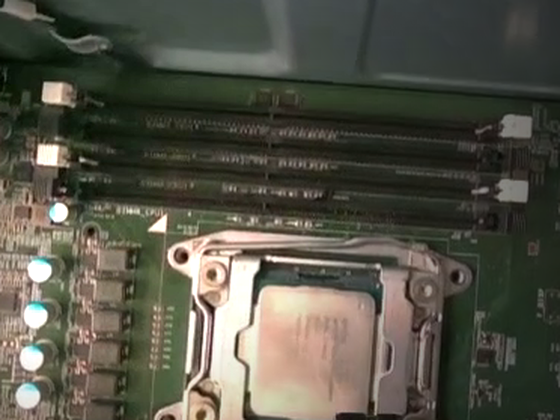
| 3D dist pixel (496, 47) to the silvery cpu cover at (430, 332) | 91 millimeters |
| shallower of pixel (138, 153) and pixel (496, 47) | Pixel (496, 47) |
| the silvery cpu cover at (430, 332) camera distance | 192 millimeters |
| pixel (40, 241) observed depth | 211 millimeters |
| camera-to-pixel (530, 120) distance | 182 millimeters |
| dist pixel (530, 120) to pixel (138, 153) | 130 millimeters |
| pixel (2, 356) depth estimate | 210 millimeters |
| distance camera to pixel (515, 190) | 182 millimeters |
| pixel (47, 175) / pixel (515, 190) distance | 148 millimeters |
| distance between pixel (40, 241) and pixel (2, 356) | 41 millimeters |
